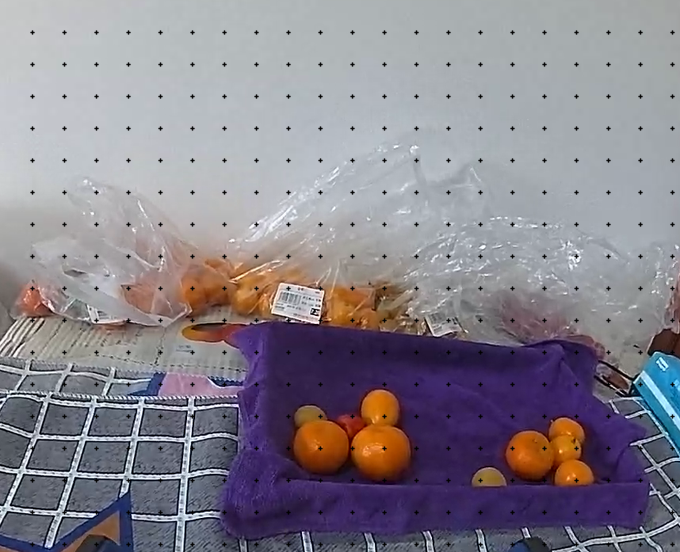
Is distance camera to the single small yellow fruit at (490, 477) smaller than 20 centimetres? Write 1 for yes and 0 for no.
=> 0
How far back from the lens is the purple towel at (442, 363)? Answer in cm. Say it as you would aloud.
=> Forty-nine centimetres
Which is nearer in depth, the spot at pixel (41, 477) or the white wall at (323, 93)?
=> The spot at pixel (41, 477)
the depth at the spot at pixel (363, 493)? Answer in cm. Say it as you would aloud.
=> Twenty-eight centimetres
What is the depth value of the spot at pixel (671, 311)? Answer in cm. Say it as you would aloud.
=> Fifty-seven centimetres
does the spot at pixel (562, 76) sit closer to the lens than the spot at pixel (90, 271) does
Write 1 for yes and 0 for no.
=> 0
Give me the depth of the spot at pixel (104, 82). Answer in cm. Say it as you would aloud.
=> Fifty-one centimetres
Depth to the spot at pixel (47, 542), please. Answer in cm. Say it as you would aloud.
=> Twenty-three centimetres
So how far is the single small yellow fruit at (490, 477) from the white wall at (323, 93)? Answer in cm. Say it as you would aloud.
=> Forty-five centimetres
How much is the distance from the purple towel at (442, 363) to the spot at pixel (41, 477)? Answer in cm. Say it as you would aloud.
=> Thirty-eight centimetres
